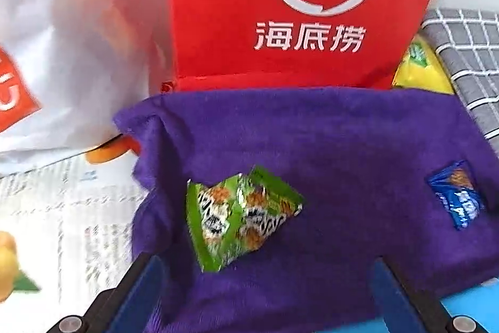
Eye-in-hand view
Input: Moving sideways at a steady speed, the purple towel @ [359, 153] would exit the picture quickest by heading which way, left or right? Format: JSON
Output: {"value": "right"}
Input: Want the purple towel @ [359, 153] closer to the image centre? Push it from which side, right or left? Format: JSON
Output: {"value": "right"}
